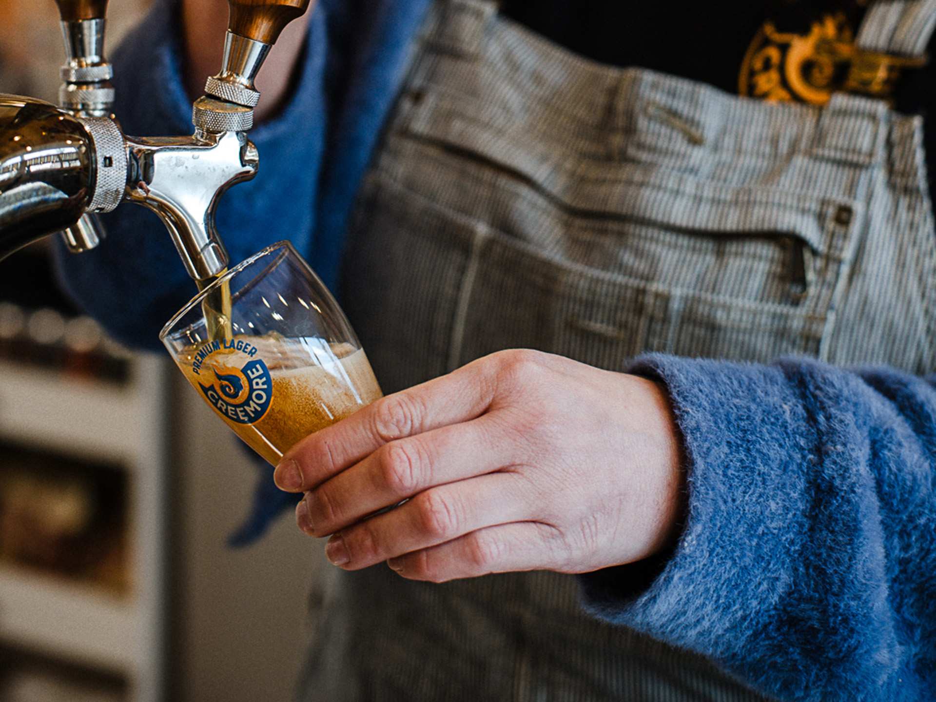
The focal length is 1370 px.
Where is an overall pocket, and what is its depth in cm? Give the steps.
Location: (608, 247)
Endpoints: (372, 199), (836, 296)
Apparent span = sqrt((836 - 372)**2 + (296 - 199)**2) = 474 px
Actual span ~ 22.4 cm
Depth = focal length * actual span / apparent span = 1370 * 22.4 / 474 = 64.7 cm
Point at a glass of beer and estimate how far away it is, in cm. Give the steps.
Location: (271, 352)
Endpoints: (208, 286), (337, 419)
Apparent span = sqrt((337 - 208)**2 + (419 - 286)**2) = 185 px
Actual span ~ 6.9 cm
Depth = focal length * actual span / apparent span = 1370 * 6.9 / 185 = 51.1 cm
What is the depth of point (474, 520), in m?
0.468
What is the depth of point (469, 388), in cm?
48.0
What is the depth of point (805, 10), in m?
0.644
